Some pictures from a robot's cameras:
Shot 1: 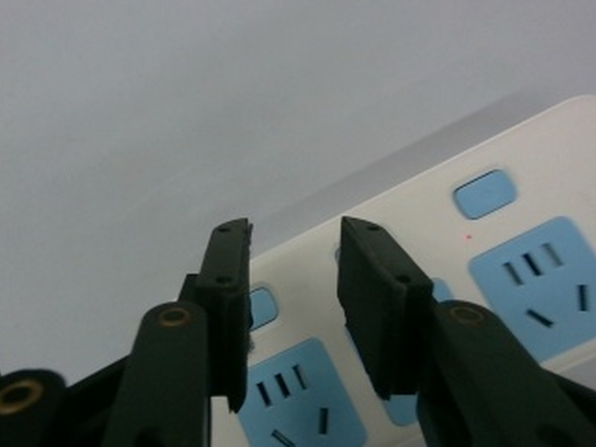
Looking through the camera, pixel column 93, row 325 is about 0.165 meters away.
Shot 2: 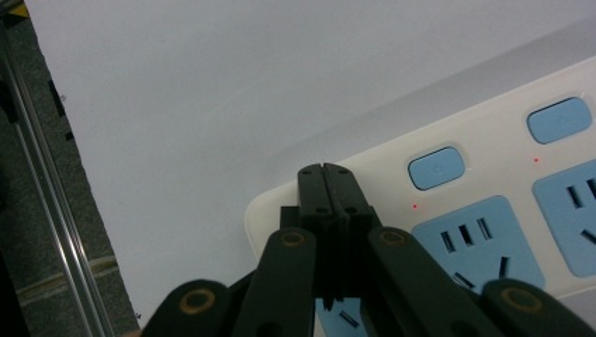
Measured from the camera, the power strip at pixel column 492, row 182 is 0.104 meters away.
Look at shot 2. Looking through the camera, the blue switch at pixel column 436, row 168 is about 0.107 meters away.
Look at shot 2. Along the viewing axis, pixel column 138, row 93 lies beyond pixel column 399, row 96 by 0.023 meters.
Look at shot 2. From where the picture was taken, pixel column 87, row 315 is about 0.980 meters away.
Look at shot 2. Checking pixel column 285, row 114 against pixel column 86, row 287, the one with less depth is pixel column 285, row 114.
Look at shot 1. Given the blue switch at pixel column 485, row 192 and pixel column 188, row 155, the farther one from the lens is pixel column 188, row 155.
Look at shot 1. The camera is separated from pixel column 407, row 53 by 0.176 meters.
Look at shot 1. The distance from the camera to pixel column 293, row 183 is 0.170 meters.
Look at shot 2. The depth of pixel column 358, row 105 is 0.142 meters.
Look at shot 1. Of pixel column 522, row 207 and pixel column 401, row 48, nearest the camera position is pixel column 522, row 207.
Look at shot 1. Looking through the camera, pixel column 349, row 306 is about 0.097 meters away.
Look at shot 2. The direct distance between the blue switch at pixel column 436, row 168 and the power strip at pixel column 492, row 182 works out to 0.019 meters.
